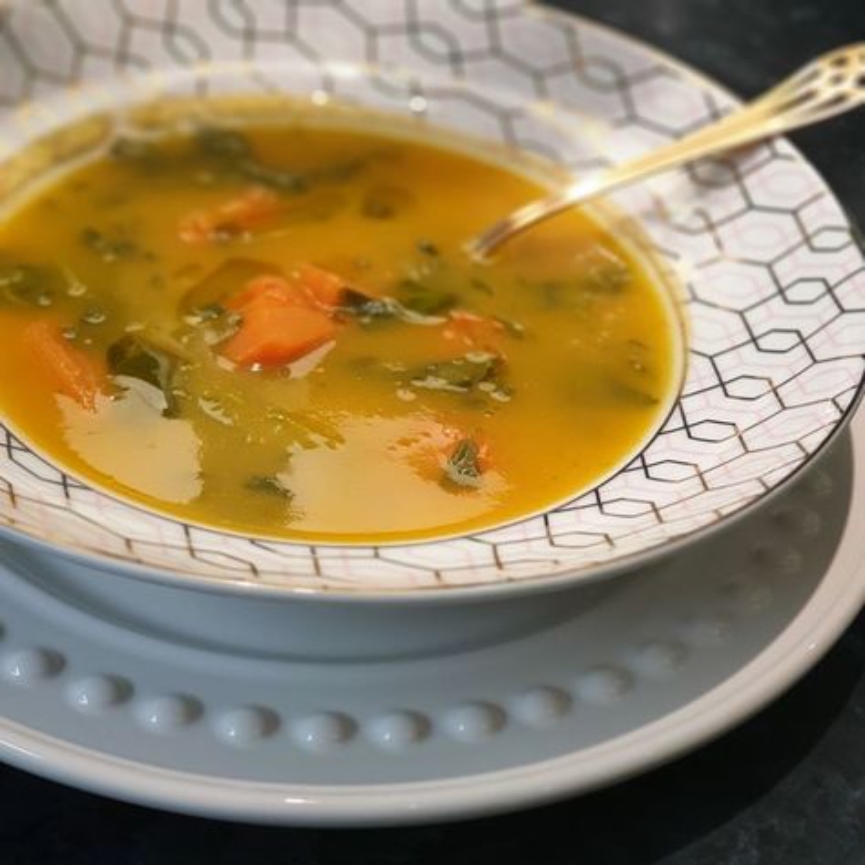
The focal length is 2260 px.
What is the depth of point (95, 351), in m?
0.499
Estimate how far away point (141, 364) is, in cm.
49.3
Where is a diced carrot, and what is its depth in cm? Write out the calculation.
Location: (278, 334)
Opposite edges: (219, 349), (333, 322)
Apparent size = √((333 − 219)² + (349 − 322)²) = 117 px
Actual size ≈ 2.6 cm
Depth = focal length × actual size ÷ apparent size = 2260 × 2.6 ÷ 117 = 50.2 cm
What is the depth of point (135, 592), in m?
0.440
